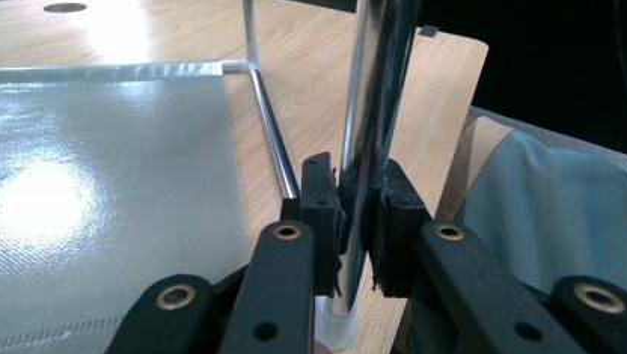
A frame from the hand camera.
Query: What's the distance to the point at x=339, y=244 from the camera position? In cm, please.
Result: 9.1 cm
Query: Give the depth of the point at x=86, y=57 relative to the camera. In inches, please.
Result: 12.5 in
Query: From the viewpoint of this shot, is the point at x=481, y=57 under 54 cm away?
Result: yes
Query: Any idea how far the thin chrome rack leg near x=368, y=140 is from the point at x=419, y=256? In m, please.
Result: 0.029 m
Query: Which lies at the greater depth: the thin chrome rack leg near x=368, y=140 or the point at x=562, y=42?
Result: the point at x=562, y=42
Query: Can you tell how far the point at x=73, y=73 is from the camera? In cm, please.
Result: 29.0 cm
